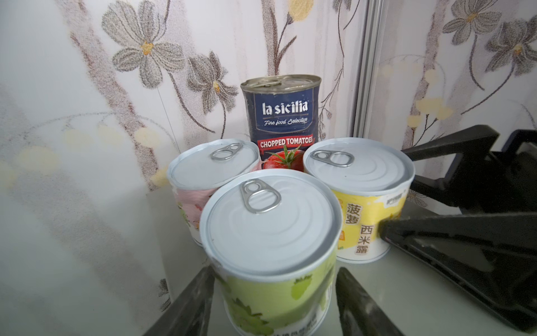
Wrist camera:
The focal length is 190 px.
tool tip to the green can @ (270, 232) along axis	6 millimetres
Vertical fingertip aim correction toward the green can @ (270, 232) (wrist cam)	up
lateral move to align with the green can @ (270, 232)	1 millimetre left
